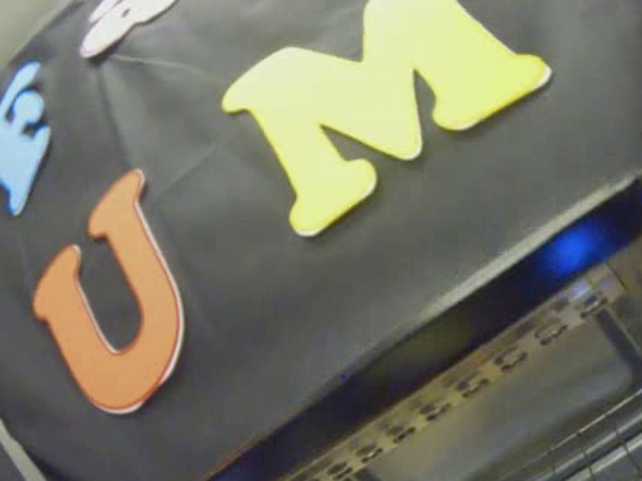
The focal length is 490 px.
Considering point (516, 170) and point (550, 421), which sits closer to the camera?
point (550, 421)

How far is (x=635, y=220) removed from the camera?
0.310ft

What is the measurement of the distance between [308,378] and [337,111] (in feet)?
1.195

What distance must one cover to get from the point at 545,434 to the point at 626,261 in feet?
0.838

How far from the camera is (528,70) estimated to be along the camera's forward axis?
1.700 feet

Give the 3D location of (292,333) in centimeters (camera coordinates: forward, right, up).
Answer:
(57.4, -3.7, -12.0)

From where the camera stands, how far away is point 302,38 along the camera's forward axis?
654 millimetres

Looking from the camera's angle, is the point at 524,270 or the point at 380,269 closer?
the point at 524,270

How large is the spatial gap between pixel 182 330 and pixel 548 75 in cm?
57.8

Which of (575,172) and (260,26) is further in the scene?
(260,26)

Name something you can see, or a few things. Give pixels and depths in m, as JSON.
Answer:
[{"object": "open toaster oven", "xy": [556, 375], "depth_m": 0.296}]

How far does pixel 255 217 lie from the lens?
2.024ft

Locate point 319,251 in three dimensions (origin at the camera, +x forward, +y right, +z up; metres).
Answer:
(0.577, -0.002, -0.014)

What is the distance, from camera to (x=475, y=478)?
31.0 cm

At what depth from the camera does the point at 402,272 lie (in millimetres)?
533

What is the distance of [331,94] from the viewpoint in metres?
0.611

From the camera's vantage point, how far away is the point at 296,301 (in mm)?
577
